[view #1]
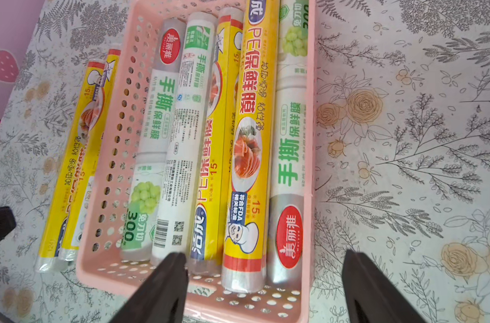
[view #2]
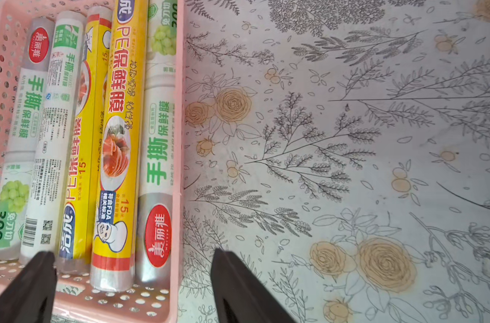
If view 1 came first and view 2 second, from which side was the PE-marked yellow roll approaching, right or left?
Right
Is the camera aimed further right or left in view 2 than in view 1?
Right
